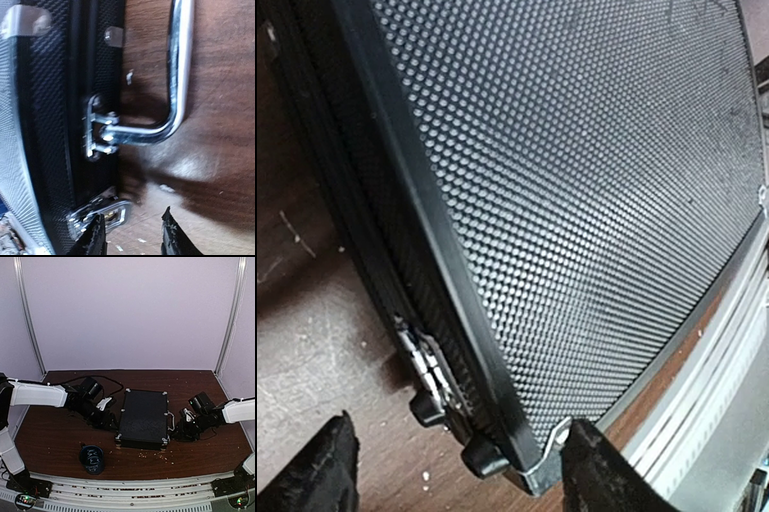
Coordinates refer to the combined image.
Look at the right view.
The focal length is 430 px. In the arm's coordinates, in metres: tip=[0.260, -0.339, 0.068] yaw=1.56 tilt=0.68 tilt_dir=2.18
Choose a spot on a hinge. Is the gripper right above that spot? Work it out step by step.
Hinge: at (425, 358)
Spot straight below the gripper: (364, 360)
Gap right in the picture: about 0.004 m
Gap up in the picture: about 0.013 m
Picture right, in the arm's axes = (cos(yaw), sin(yaw)) = (cos(1.56), sin(1.56)) = (0.011, 1.000)
Picture up, in the arm's axes = (-sin(yaw), cos(yaw)) = (-1.000, 0.011)
Move = gap right * picture right + gap up * picture up = 0.004 * (0.011, 1.000) + 0.013 * (-1.000, 0.011) = (-0.013, 0.004) m
Goal = tip + move = (0.260, -0.339) + (-0.013, 0.004) = (0.247, -0.335) m
Distance to move = sqrt((-0.013)^2 + 0.004^2) = 0.014 m
Lined up (within 0.02 m)? 0.014 < 0.02, so yes
